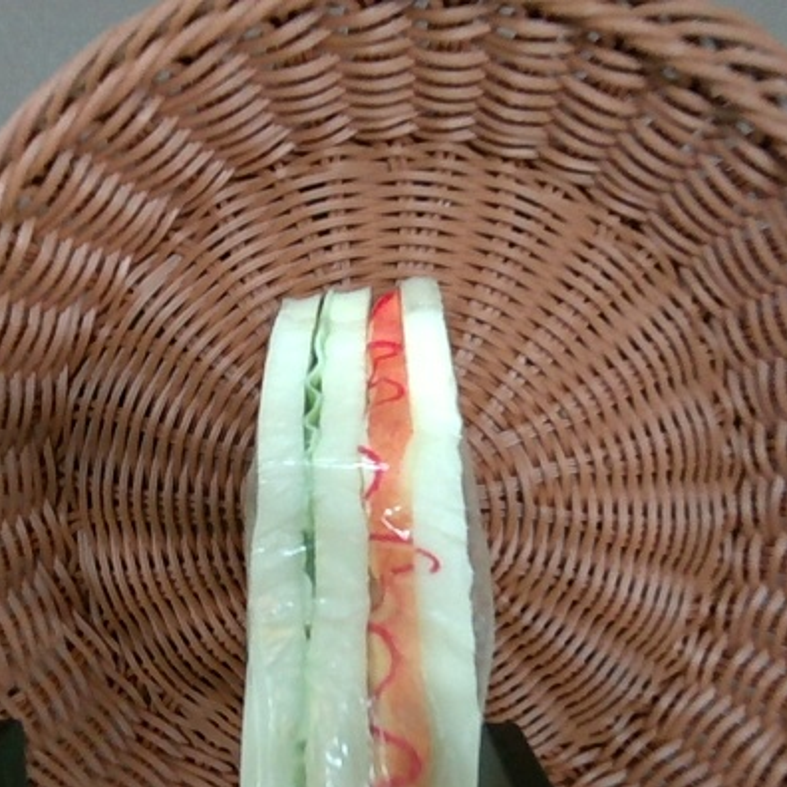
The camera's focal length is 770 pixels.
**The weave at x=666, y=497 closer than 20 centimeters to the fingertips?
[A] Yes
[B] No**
A

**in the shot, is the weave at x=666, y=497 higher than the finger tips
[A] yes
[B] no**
A

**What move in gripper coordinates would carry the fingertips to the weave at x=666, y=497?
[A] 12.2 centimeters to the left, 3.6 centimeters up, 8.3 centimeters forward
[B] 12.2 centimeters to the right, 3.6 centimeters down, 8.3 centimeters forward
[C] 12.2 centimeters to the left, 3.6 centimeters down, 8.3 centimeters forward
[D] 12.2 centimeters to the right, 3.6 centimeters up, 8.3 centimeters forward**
D

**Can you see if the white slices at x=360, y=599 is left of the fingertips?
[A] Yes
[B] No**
B

